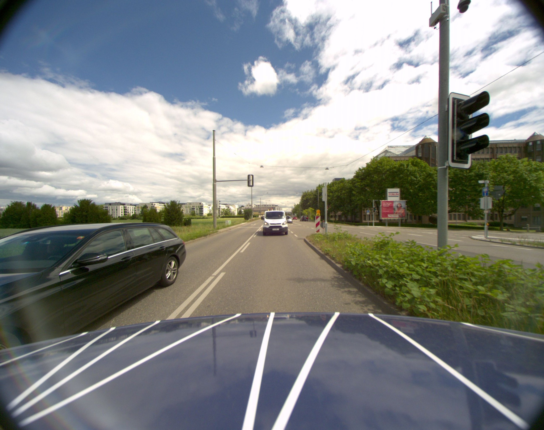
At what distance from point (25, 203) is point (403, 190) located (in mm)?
71391

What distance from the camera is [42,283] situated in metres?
2.16

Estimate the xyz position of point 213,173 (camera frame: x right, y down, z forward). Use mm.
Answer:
(-6345, -4619, 20515)

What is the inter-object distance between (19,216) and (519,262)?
60730mm

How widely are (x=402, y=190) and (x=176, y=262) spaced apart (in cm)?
4355

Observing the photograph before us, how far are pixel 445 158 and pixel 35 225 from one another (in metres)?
55.1

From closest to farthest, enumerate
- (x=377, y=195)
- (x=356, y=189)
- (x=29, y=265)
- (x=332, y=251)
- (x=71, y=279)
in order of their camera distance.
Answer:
(x=71, y=279) < (x=29, y=265) < (x=332, y=251) < (x=377, y=195) < (x=356, y=189)

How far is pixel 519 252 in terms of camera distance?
8.38m

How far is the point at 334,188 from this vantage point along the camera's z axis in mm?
51025

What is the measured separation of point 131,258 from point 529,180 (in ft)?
150

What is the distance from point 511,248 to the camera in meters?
9.69

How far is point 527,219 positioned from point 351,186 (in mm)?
36088

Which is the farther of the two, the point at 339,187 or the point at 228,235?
the point at 339,187

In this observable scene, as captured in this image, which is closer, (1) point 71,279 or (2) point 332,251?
(1) point 71,279

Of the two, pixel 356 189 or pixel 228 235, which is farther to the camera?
pixel 356 189

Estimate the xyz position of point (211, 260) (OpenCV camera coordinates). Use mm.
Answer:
(-2444, 1682, 7512)

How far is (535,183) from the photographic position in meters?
27.3

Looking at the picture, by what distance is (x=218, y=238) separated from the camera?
556 inches

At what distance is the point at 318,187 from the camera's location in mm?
63394

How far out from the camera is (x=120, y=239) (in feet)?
11.1

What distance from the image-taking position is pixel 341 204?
4795 cm

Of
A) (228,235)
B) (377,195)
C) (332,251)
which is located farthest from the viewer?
(377,195)

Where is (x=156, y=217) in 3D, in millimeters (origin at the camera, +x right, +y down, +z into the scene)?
(-20569, 75, 33696)
